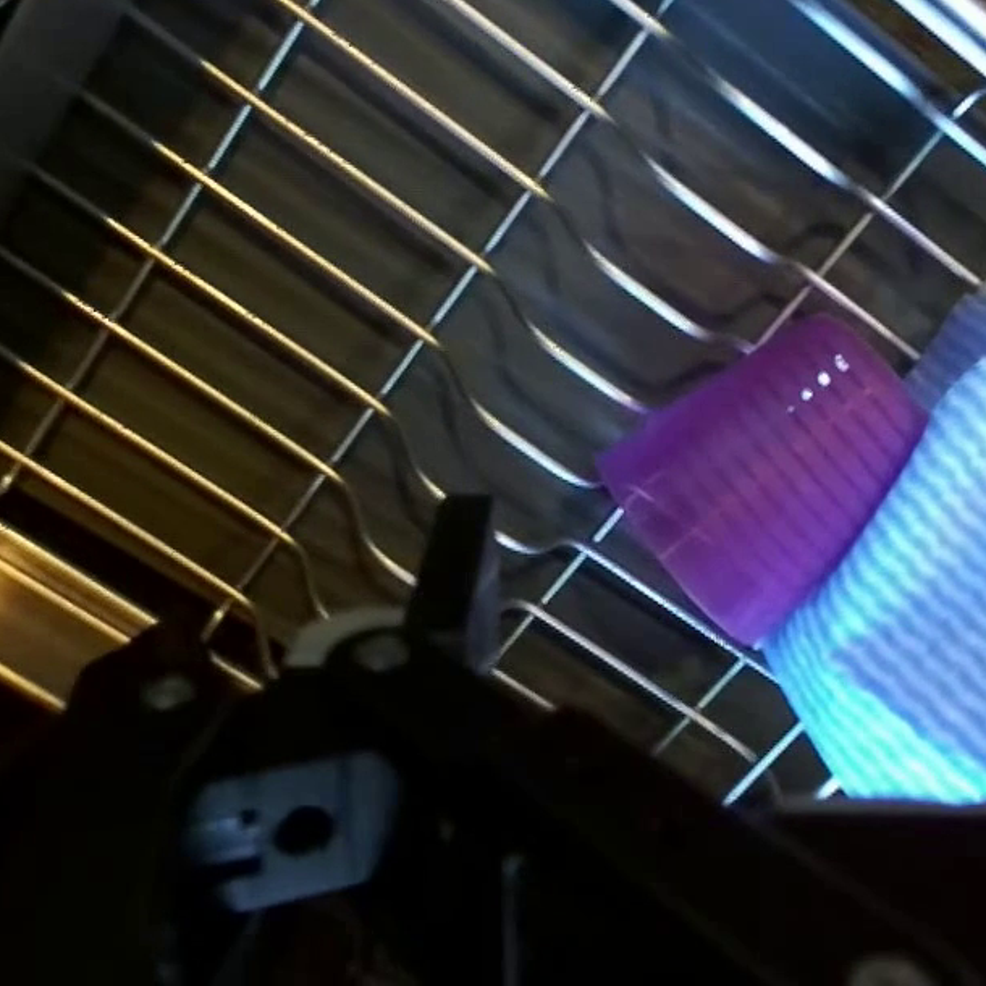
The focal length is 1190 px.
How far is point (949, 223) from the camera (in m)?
0.379
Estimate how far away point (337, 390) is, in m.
0.403
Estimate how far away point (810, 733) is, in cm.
35.9
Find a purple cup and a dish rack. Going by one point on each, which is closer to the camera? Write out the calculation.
Purple cup: at (747, 479), depth ≈ 33.7 cm
Dish rack: at (474, 107), depth ≈ 37.3 cm
Comparison: 33.7 < 37.3
Closer to the camera: purple cup
